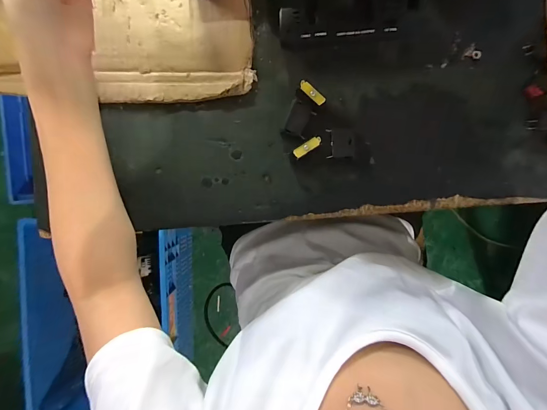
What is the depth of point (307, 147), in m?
0.293
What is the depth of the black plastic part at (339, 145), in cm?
30.7
